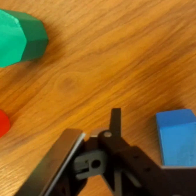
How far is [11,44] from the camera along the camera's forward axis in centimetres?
15.8

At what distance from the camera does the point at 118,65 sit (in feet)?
0.622

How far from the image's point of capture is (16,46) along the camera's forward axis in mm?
158

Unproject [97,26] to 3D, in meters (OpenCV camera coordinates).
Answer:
(0.000, -0.061, 0.184)

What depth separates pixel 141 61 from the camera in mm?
185

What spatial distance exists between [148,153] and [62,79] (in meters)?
0.109

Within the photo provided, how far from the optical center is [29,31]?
0.162 metres

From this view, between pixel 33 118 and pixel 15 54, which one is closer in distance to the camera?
pixel 15 54

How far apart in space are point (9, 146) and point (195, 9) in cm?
22.0

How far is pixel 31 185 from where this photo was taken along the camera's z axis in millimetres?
88

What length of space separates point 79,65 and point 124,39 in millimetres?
47

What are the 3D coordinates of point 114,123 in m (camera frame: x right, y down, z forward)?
(0.011, 0.016, 0.136)

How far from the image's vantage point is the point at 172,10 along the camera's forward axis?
0.168m

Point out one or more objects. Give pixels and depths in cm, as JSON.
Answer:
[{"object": "blue block", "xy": [180, 143], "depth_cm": 15.2}]

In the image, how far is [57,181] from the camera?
0.292ft

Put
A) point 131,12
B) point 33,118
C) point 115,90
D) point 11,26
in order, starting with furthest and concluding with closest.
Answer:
1. point 33,118
2. point 115,90
3. point 131,12
4. point 11,26

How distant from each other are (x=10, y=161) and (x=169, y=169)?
7.72 inches

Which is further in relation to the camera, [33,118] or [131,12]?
[33,118]
